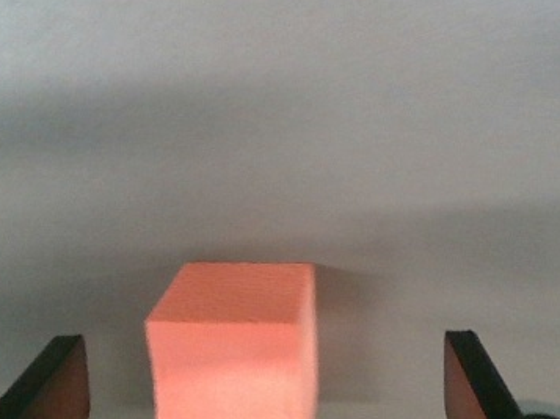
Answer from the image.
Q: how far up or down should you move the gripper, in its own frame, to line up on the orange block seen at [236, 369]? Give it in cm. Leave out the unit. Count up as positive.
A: -3.8
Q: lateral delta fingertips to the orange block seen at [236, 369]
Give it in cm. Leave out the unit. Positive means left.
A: +1.5
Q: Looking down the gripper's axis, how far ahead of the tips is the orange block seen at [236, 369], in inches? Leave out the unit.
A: 2.1
